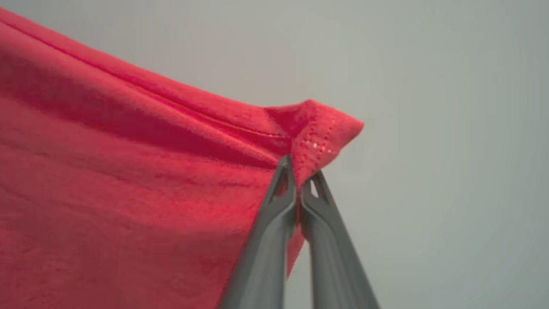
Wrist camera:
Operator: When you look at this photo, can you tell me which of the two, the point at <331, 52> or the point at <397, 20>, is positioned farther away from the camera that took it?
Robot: point at <331, 52>
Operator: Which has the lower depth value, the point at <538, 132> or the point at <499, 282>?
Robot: point at <538, 132>
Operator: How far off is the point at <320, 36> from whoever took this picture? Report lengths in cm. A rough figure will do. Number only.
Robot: 28
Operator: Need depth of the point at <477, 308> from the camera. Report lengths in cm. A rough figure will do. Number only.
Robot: 34
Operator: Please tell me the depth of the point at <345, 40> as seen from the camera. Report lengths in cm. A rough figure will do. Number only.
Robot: 26
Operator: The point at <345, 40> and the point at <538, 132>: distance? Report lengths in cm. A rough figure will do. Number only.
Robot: 20
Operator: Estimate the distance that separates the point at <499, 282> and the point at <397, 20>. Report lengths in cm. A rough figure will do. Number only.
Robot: 34
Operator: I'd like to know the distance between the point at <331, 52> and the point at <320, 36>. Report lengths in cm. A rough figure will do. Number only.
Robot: 2
